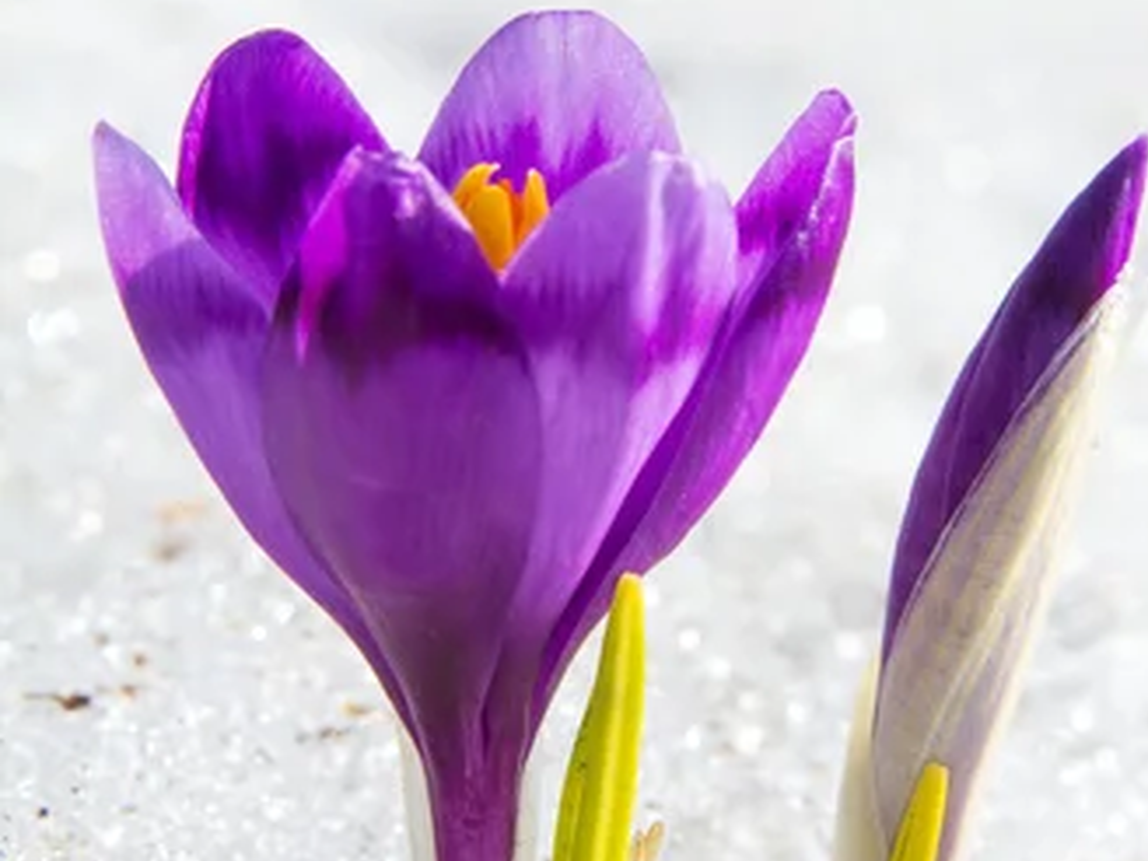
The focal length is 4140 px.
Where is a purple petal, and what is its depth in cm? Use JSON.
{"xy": [736, 358], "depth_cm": 30.0}
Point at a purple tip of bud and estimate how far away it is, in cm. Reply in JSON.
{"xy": [1020, 358], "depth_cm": 31.8}
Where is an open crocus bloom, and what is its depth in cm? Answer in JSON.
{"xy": [467, 379], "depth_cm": 28.7}
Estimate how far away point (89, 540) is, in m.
0.406
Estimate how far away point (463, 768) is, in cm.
31.5
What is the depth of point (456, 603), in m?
0.300
